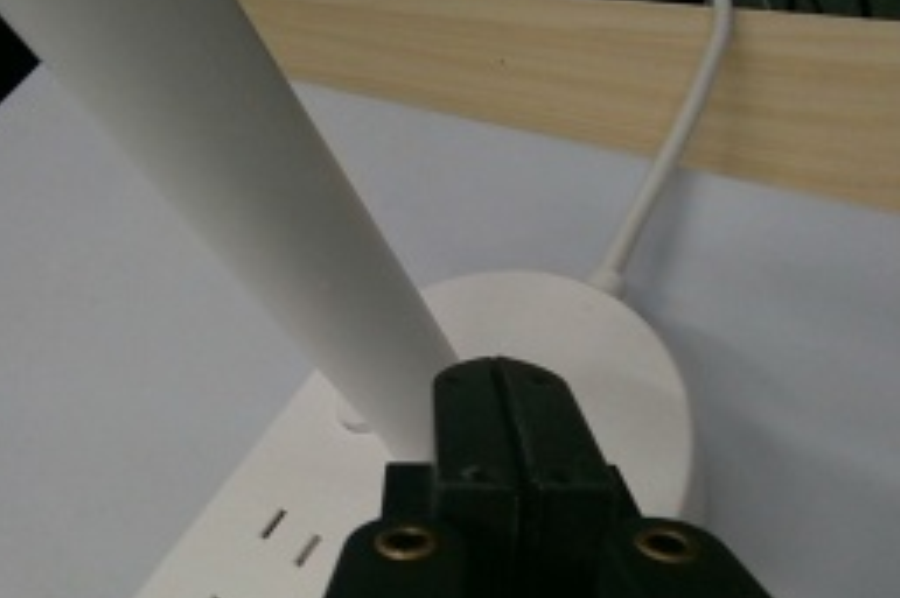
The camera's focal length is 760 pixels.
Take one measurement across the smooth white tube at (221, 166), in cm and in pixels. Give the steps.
True size ≈ 2.0 cm
Edge pixels: (179, 205), (297, 100)
Apparent size = √((297 - 179)² + (205 - 100)²) = 158 px
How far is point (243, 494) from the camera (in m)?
0.186
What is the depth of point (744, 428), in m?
0.179
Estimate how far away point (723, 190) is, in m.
0.219
